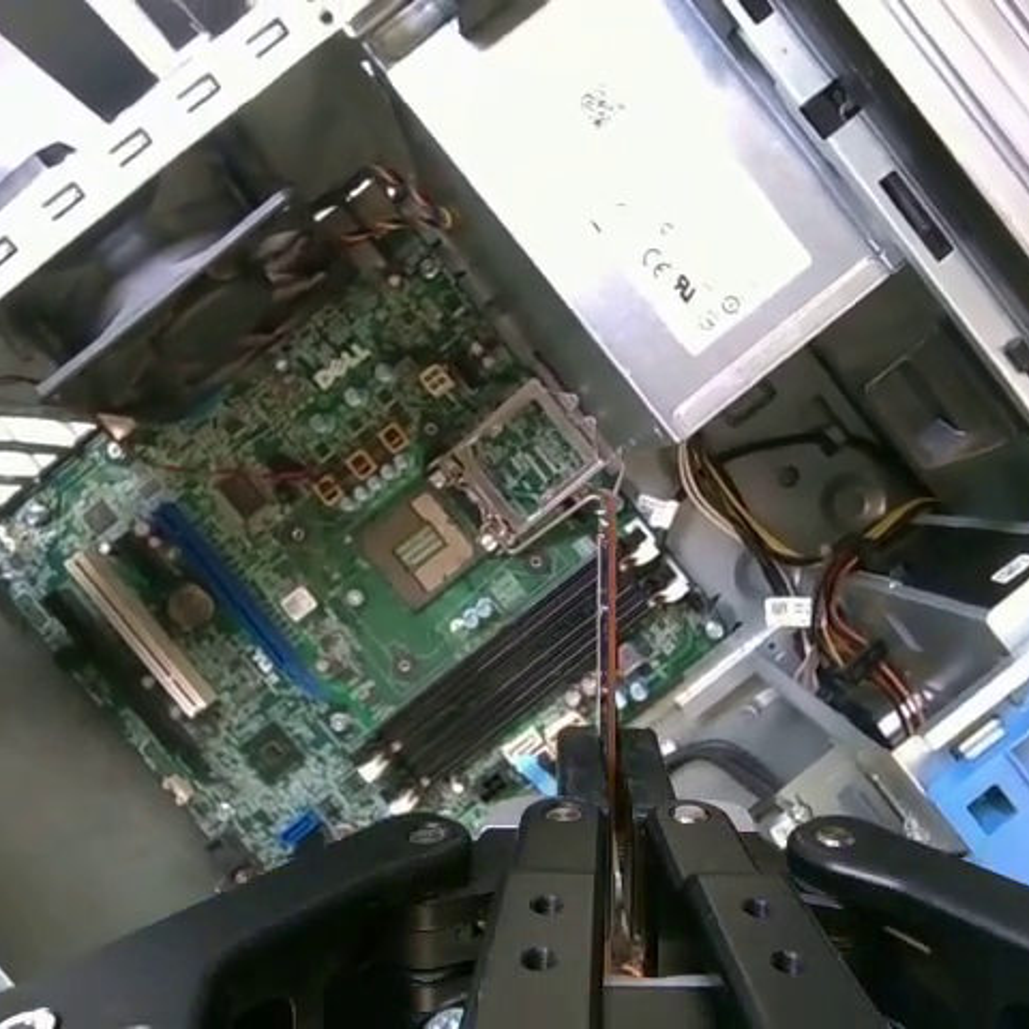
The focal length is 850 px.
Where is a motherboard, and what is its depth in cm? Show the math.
Location: (320, 588)
Endpoints: (144, 760), (575, 407)
Size in the image = √((575 − 144)² + (760 − 407)²) = 557 px
Physical size ≈ 24.9 cm
Distance = focal length × physical size / size in the image = 850 × 24.9 / 557 = 38.0 cm
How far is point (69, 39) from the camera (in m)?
0.311
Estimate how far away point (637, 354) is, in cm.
23.3
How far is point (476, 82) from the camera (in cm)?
22.9
